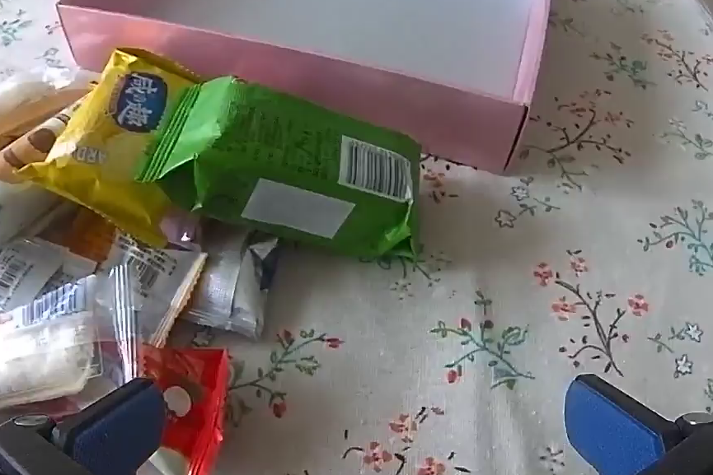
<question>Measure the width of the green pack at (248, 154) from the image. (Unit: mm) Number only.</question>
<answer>49</answer>
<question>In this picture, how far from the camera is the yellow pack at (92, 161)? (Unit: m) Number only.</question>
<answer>0.207</answer>
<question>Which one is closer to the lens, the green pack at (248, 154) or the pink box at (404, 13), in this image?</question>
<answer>green pack</answer>
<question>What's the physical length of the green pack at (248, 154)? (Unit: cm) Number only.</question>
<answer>10.0</answer>
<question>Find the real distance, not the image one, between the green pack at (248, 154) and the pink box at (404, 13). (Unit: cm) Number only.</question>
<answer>19.0</answer>
